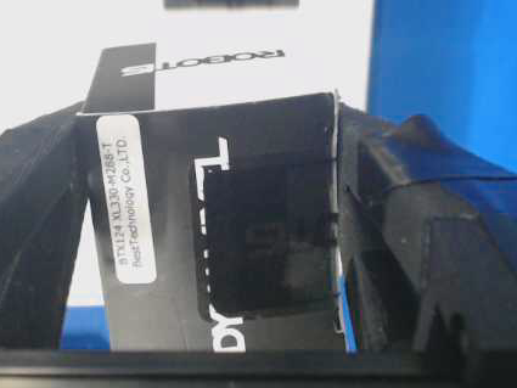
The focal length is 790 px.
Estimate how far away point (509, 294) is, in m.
0.08
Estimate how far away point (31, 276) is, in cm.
12.1
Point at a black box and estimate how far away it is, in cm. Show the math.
Location: (213, 184)
Opposite edges: (90, 200), (334, 194)
Size in the image = sqrt((334 - 90)^2 + (200 - 194)^2) = 244 px
Physical size: about 4.4 cm
Depth = focal length * physical size / size in the image = 790 * 4.4 / 244 = 14.2 cm
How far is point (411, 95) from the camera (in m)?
0.40
